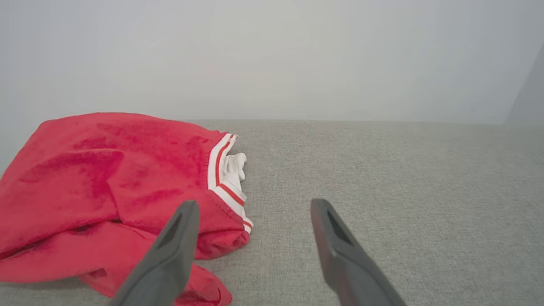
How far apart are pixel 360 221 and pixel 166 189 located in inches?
6.82

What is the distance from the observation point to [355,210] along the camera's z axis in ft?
0.871

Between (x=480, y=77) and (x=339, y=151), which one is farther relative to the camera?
(x=480, y=77)

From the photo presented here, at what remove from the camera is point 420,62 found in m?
0.651

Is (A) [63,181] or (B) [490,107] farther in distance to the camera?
(B) [490,107]

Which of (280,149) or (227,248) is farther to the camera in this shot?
(280,149)

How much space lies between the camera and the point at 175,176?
26.2cm

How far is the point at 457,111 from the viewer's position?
28.08 inches

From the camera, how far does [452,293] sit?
197 millimetres

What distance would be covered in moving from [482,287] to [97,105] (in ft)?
2.428

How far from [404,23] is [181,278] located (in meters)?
0.679

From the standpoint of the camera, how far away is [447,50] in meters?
0.642

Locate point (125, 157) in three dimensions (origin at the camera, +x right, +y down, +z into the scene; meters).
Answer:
(-0.123, 0.004, 0.233)

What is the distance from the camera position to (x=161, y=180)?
0.804ft

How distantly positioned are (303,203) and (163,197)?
0.128 m

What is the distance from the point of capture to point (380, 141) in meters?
0.394

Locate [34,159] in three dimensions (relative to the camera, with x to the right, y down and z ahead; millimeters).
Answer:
(-196, 4, 222)
